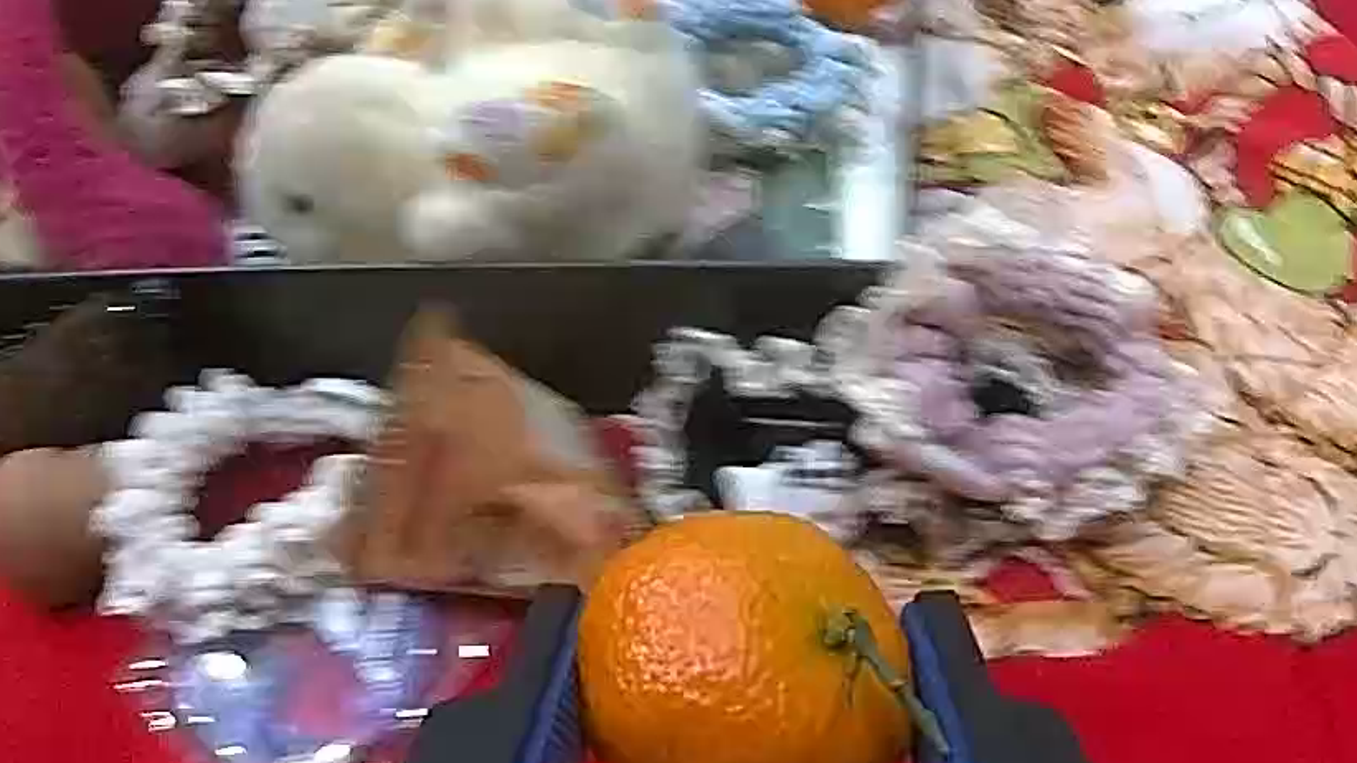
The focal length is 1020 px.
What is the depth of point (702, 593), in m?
0.103
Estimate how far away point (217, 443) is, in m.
0.188
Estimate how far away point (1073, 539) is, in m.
0.169
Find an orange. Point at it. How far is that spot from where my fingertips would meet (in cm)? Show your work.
Where the fingertips would meet: at (750, 623), depth ≈ 12.9 cm
Orange: at (722, 704), depth ≈ 9.6 cm
Ahead = object depth − fingertip depth = 9.6 − 12.9 = -3.3 cm
Right of the fingertips ≈ -0.3 cm
Down from the fingertips ≈ -0.1 cm
Distance = √(ahead² + right² + down²) = √((-3.3)² + (-0.3)² + (-0.1)²) = 3.3 cm
